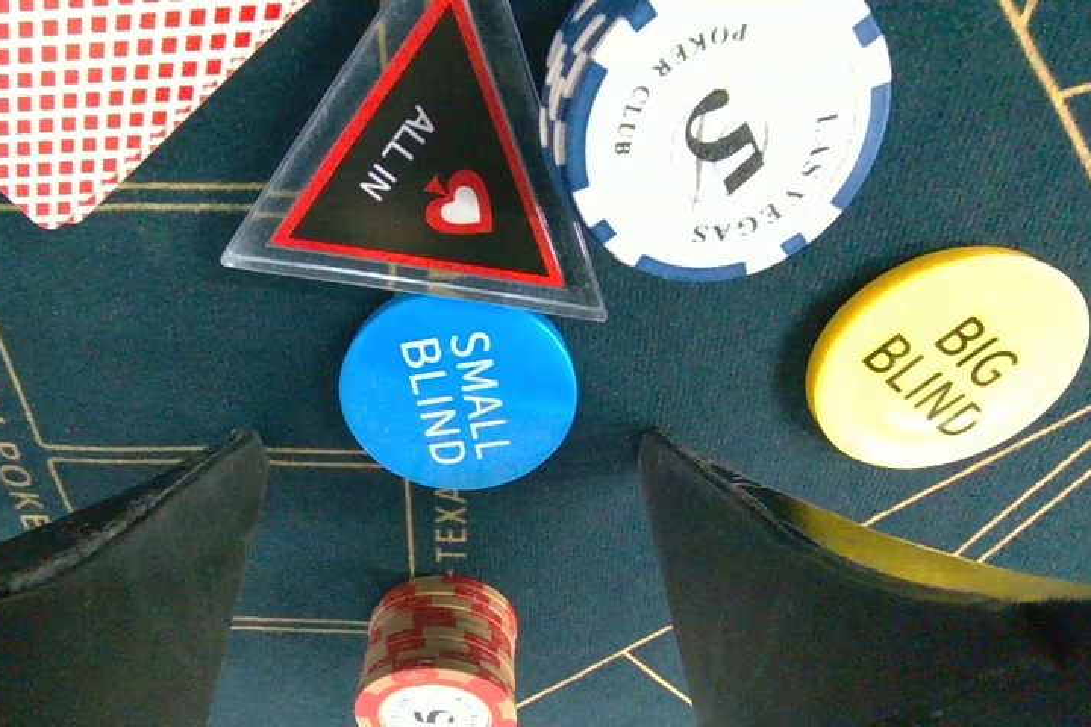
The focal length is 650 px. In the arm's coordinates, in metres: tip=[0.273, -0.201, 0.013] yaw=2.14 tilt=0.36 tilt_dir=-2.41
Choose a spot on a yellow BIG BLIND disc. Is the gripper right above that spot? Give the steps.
Yellow BIG BLIND disc: pixel (949, 352)
Going straight down, the gripper lands at: (445, 442)
Gap right in the image: about 0.100 m
Gap up in the image: about 0.029 m
Image right, in the arm's axes = (cos(yaw), sin(yaw)) = (cos(2.14), sin(2.14)) = (-0.539, 0.842)
Image up, in the arm's axes = (-sin(yaw), cos(yaw)) = (-0.842, -0.539)
Move = gap right * image right + gap up * image up = 0.100 * (-0.539, 0.842) + 0.029 * (-0.842, -0.539) = (-0.078, 0.069) m
New position = tip + move = (0.273, -0.201) + (-0.078, 0.069) = (0.195, -0.132) m
Length of the move = sqrt((-0.078)^2 + 0.069^2) = 0.104 m
Lined up (within 0.02 m)? 0.104 >= 0.02, so no
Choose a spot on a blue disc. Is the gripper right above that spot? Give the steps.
Blue disc: pixel (458, 377)
Going straight down, the gripper lands at: (445, 442)
Gap right in the image: about 0.004 m
Gap up in the image: about 0.020 m
Image right, in the arm's axes = (cos(yaw), sin(yaw)) = (cos(2.14), sin(2.14)) = (-0.539, 0.842)
Image up, in the arm's axes = (-sin(yaw), cos(yaw)) = (-0.842, -0.539)
Move = gap right * image right + gap up * image up = 0.004 * (-0.539, 0.842) + 0.020 * (-0.842, -0.539) = (-0.019, -0.007) m
New position = tip + move = (0.273, -0.201) + (-0.019, -0.007) = (0.254, -0.208) m
Length of the move = sqrt((-0.019)^2 + (-0.007)^2) = 0.02025 m
Lined up (within 0.02 m)? 0.02025 >= 0.02, so no
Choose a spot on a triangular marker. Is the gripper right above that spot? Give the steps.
Triangular marker: pixel (431, 211)
Going straight down, the gripper lands at: (445, 442)
Gap right in the image: about -0.001 m
Gap up in the image: about 0.056 m
Image right, in the arm's axes = (cos(yaw), sin(yaw)) = (cos(2.14), sin(2.14)) = (-0.539, 0.842)
Image up, in the arm's axes = (-sin(yaw), cos(yaw)) = (-0.842, -0.539)
Move = gap right * image right + gap up * image up = -0.001 * (-0.539, 0.842) + 0.056 * (-0.842, -0.539) = (-0.047, -0.031) m
New position = tip + move = (0.273, -0.201) + (-0.047, -0.031) = (0.226, -0.232) m
Length of the move = sqrt((-0.047)^2 + (-0.031)^2) = 0.056 m
Lined up (within 0.02 m)? 0.056 >= 0.02, so no
